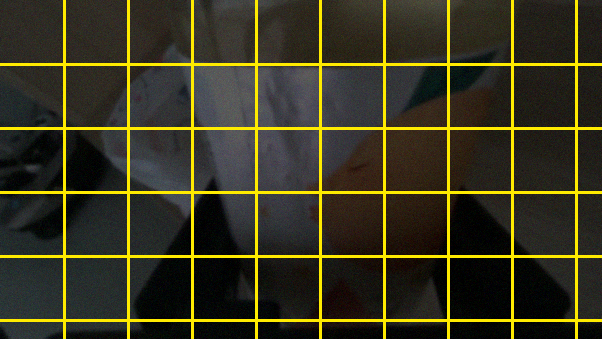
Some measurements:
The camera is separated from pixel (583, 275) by 239 millimeters.
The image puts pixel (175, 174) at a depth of 322 millimeters.
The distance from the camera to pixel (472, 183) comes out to 304 millimeters.
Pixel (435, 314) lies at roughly 260 millimeters from the camera.
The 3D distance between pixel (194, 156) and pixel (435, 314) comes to 320 millimeters.
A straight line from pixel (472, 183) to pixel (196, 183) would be 280 millimeters long.
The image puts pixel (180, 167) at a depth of 356 millimeters.
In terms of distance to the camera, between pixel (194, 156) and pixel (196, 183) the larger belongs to pixel (194, 156).
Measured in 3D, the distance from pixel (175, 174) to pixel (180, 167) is 36 millimeters.
